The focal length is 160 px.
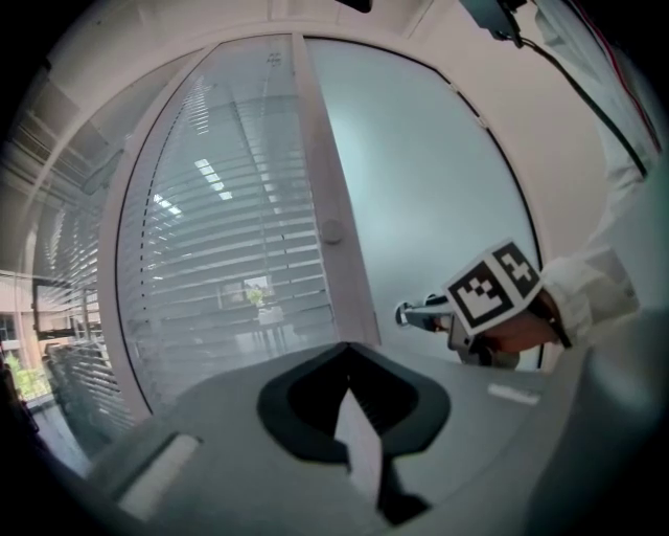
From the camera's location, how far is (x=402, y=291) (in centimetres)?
25.5

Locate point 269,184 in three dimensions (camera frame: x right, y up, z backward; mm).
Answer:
(-106, 119, -212)

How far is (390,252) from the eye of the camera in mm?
259

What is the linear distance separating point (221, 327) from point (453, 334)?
288mm

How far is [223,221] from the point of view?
0.19 metres

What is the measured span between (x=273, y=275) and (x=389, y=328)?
0.658ft

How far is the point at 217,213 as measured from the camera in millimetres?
192

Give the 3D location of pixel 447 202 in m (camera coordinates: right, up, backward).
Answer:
(0.245, 0.138, -0.302)

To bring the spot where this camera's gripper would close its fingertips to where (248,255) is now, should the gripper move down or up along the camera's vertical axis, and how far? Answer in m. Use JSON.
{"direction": "up", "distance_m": 0.064}

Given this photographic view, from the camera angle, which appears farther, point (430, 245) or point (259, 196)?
point (430, 245)

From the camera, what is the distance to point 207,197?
0.19 metres

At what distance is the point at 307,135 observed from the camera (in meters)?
0.23

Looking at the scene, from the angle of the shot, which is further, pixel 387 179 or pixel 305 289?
pixel 387 179

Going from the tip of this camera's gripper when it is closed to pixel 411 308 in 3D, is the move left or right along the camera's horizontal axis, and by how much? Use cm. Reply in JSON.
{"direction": "right", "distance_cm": 11.3}

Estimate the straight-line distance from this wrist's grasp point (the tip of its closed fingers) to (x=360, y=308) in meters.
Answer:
0.09

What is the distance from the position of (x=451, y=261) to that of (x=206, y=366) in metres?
0.46

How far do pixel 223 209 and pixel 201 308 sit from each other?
0.474ft

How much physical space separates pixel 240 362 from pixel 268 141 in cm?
35.0

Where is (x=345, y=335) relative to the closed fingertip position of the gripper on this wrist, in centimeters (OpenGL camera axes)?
(0.0, -4.0, -8.4)

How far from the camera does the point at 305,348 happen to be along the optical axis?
0.19 meters

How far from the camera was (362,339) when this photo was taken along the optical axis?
193 millimetres

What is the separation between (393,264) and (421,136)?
0.36 meters

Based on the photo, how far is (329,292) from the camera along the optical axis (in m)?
0.20

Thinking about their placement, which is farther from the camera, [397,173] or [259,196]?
[397,173]

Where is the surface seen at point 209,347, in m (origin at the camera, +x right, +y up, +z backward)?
(-0.181, -0.116, -0.167)
